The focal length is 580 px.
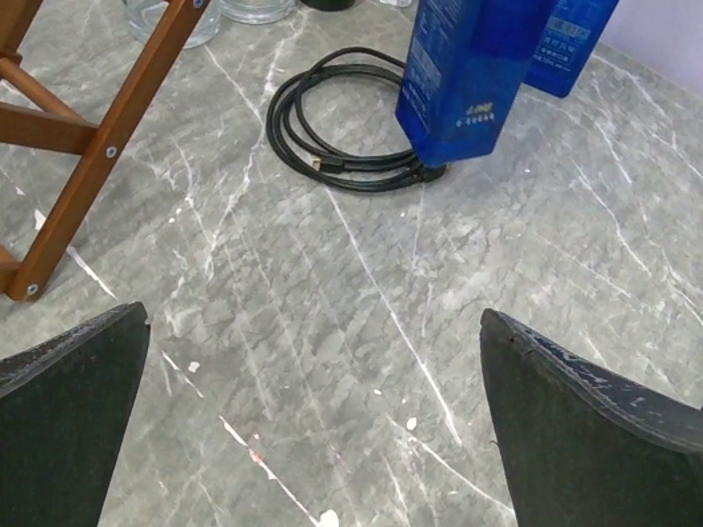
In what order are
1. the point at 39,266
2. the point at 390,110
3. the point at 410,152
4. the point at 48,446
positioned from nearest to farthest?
1. the point at 48,446
2. the point at 39,266
3. the point at 410,152
4. the point at 390,110

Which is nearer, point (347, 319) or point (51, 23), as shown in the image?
point (347, 319)

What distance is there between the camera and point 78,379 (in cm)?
10.8

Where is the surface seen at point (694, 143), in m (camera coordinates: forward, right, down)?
(0.579, 0.343, -0.120)

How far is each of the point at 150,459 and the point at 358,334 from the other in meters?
0.152

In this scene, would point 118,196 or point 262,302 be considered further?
point 118,196

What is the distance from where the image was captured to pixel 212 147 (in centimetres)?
47.9

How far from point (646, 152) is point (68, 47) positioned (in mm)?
560

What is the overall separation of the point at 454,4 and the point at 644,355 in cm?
28.0

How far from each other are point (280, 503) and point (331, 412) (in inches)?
2.43

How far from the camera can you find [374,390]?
37.5 centimetres

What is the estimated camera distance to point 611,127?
1.880ft

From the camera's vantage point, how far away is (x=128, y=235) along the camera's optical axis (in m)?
0.416

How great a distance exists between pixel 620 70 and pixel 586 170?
188 millimetres

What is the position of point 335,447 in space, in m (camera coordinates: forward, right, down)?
(0.349, -0.010, 0.111)

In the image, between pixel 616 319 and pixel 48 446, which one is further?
pixel 616 319

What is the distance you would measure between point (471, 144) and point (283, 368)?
0.204m

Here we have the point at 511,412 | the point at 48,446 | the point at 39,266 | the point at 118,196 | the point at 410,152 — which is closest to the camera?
the point at 48,446

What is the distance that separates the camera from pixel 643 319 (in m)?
0.440

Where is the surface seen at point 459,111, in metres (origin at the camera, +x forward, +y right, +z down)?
(0.376, 0.070, -0.099)

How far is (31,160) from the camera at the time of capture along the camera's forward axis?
0.443 meters

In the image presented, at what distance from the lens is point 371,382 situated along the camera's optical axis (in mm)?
378

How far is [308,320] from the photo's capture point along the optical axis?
39.8cm
